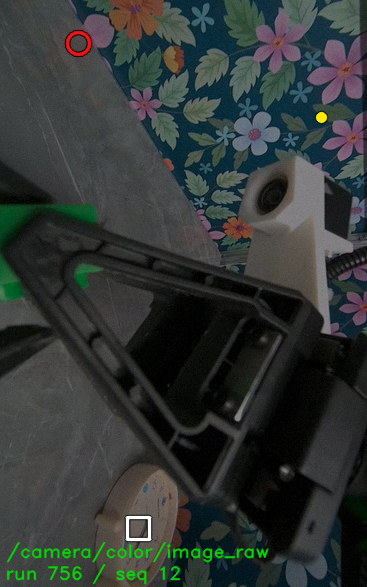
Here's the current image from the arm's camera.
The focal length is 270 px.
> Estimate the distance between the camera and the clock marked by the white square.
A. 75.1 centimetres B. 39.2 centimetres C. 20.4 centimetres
B.
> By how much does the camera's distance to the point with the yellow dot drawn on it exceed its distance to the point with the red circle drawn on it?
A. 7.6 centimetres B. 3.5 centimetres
A.
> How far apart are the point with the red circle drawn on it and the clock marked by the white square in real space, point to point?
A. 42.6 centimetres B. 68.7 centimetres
B.
